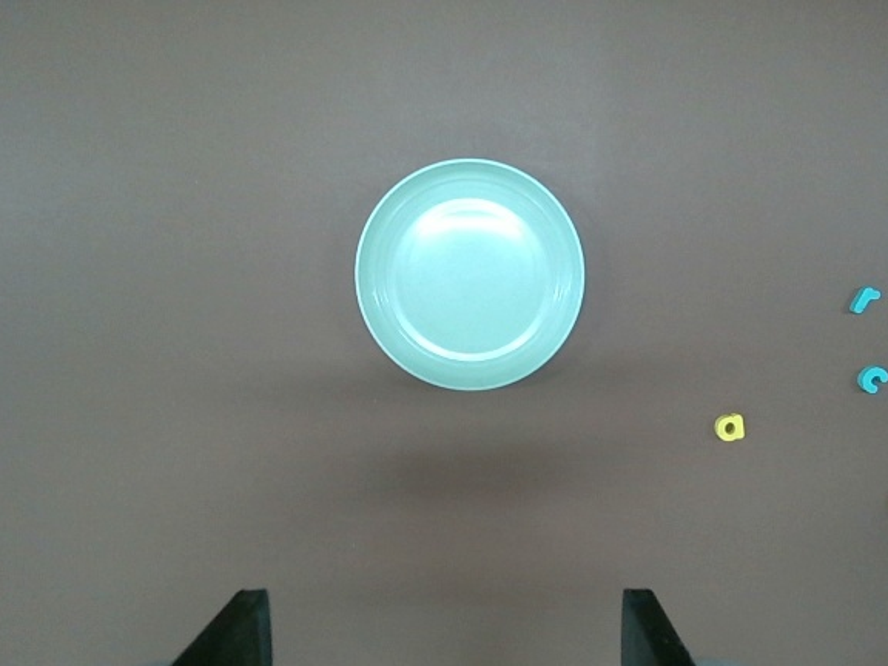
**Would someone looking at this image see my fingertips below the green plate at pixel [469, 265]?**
yes

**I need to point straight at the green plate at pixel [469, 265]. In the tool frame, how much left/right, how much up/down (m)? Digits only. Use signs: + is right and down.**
-0.005, -0.128

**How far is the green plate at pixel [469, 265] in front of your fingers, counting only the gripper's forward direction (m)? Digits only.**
0.376

